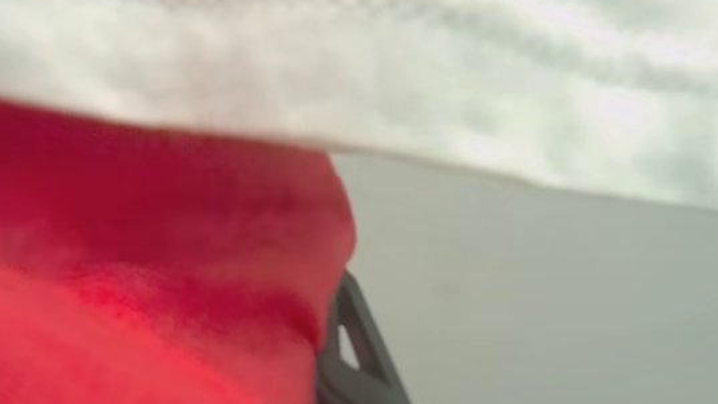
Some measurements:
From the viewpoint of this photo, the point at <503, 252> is fifty-eight centimetres away.
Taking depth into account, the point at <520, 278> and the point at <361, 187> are sixteen centimetres apart.
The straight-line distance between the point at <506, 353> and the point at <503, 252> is ten centimetres.
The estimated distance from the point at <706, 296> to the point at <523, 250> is fifteen centimetres.
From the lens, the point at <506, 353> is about sixty centimetres away.
